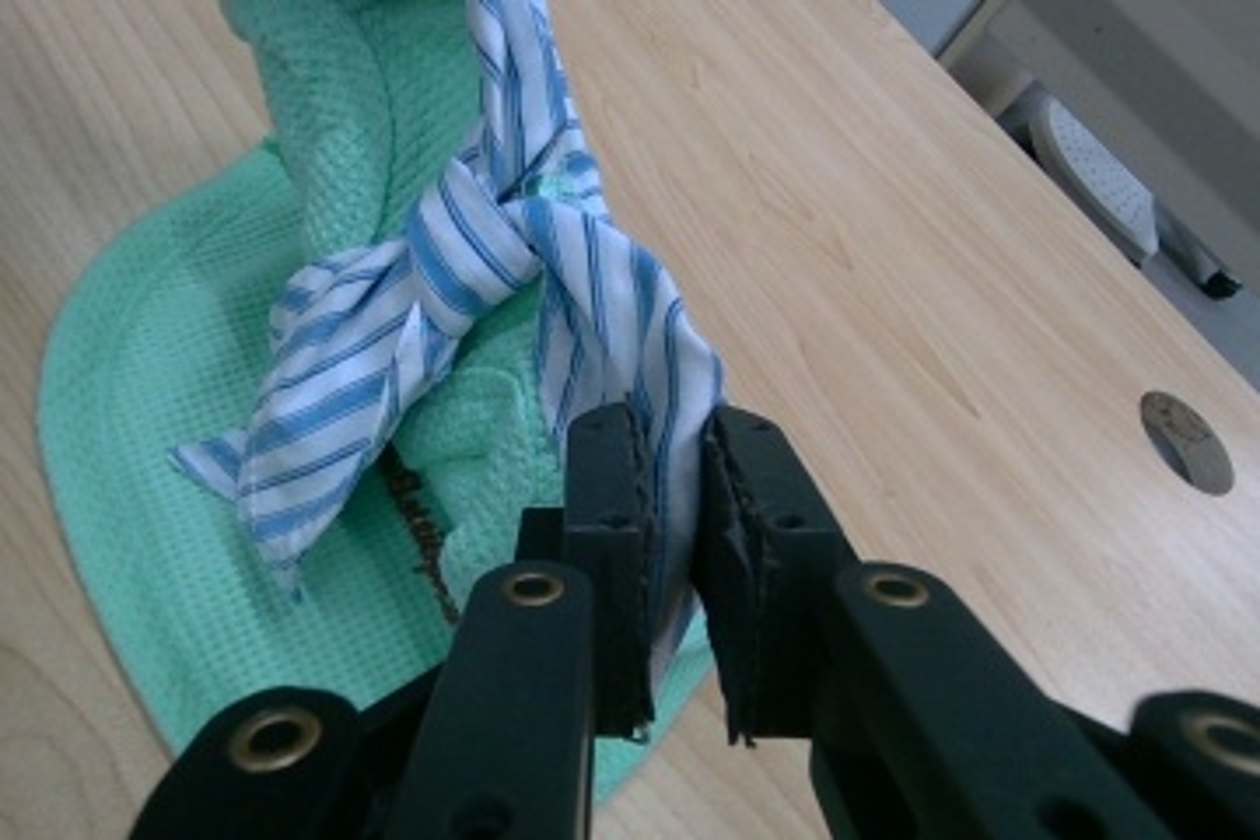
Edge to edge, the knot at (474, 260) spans 0.6 inches.
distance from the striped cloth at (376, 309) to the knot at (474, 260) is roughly 0.7 inches
